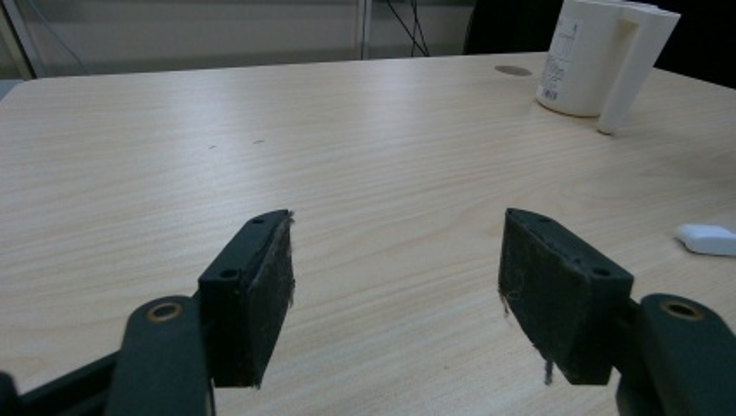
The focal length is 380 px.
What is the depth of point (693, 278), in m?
0.20
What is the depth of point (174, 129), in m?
0.28
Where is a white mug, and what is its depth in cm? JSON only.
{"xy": [591, 52], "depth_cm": 33.5}
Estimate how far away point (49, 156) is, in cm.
23.8
